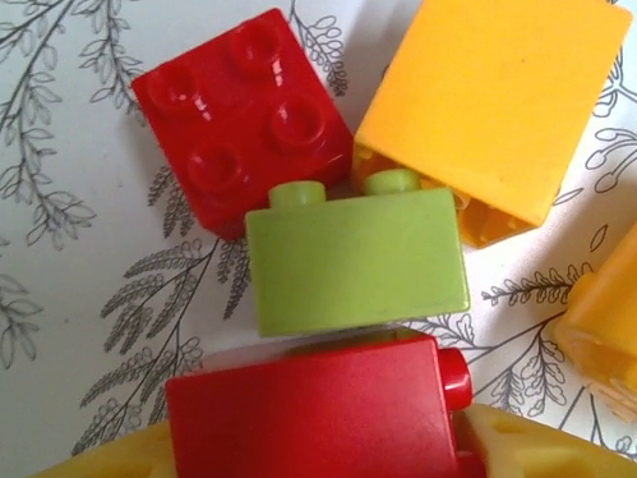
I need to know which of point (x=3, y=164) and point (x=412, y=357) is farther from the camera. point (x=3, y=164)
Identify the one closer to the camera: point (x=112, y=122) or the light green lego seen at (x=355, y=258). light green lego seen at (x=355, y=258)
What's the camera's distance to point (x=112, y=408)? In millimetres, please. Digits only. 103
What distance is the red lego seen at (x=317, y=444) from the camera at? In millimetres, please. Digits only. 71
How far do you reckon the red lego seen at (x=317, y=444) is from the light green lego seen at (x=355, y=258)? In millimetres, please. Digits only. 27
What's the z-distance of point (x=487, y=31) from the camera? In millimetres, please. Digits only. 78
